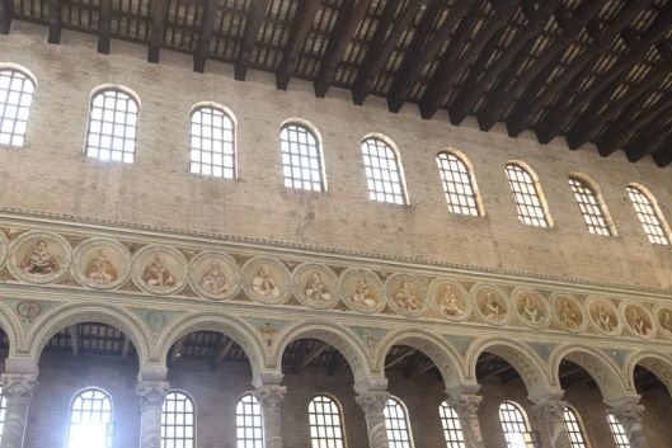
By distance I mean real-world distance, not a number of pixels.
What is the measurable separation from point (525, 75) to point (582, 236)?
18.0ft

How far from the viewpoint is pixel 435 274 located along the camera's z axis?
17.1m

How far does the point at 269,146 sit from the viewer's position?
17.5m

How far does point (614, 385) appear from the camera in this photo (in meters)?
17.8

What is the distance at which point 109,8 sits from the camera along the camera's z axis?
1579 centimetres

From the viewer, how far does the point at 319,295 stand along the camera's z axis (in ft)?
50.6

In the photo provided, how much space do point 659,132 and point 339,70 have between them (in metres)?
12.1

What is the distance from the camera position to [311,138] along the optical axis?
18.6m

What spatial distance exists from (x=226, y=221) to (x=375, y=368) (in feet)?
16.9

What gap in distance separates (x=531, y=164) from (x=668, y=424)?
488 inches

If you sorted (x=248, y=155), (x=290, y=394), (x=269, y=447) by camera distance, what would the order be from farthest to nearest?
(x=290, y=394) > (x=248, y=155) > (x=269, y=447)

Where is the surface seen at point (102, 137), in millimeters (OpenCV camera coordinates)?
(-6036, -2231, 15832)

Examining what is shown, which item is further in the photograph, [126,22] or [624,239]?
[624,239]

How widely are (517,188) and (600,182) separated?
12.0 feet

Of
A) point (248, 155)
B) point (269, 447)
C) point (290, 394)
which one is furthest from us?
point (290, 394)

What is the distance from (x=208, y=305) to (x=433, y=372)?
414 inches

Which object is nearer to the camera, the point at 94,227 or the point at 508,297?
the point at 94,227

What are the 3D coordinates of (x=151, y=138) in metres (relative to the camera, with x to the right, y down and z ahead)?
(-4.83, -2.23, 16.11)

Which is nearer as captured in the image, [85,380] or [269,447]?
[269,447]

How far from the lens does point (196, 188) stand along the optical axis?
15.8 m

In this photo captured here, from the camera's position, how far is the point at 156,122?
1647 cm

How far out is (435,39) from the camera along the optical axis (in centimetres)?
1769

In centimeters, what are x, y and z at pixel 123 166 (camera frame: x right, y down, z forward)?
(-530, -143, 1533)
